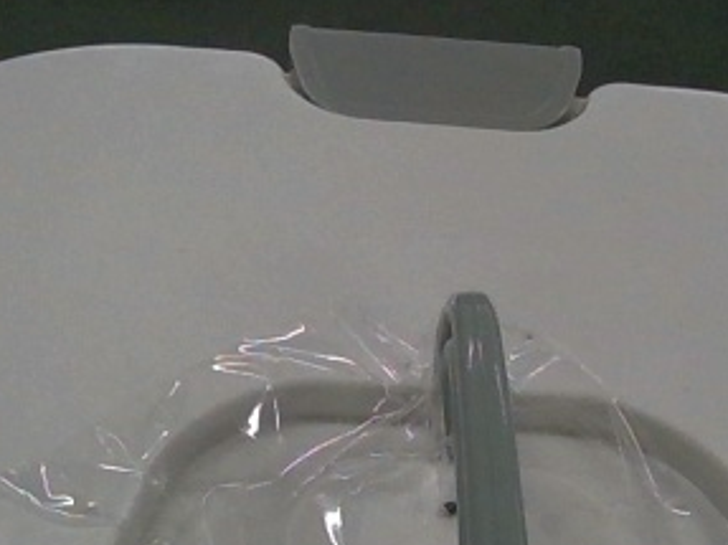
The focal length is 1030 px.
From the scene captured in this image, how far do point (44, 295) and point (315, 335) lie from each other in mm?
46

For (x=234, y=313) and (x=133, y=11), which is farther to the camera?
(x=133, y=11)

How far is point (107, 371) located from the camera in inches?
6.30

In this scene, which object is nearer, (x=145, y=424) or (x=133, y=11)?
(x=145, y=424)

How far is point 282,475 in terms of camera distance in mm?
147

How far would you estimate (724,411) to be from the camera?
16.1 cm

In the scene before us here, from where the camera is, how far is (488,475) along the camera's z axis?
0.103 meters

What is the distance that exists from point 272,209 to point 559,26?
490 millimetres

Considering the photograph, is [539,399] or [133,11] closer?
[539,399]

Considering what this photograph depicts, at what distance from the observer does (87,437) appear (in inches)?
5.88

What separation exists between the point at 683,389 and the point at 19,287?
0.112 meters

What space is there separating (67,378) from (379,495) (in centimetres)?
5.2

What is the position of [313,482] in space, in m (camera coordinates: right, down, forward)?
(-0.007, 0.031, 0.145)

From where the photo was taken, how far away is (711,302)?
18.1 centimetres

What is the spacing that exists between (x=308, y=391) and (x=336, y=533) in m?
0.026

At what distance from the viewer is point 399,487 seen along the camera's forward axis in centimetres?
14.5

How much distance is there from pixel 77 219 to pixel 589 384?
96mm

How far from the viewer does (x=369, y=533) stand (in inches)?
5.48

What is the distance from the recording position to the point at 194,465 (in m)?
0.148

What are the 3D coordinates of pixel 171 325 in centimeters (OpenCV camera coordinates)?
(-3.1, 0.9, 16.8)

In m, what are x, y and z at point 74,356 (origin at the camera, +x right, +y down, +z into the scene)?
(-0.046, 0.013, 0.162)
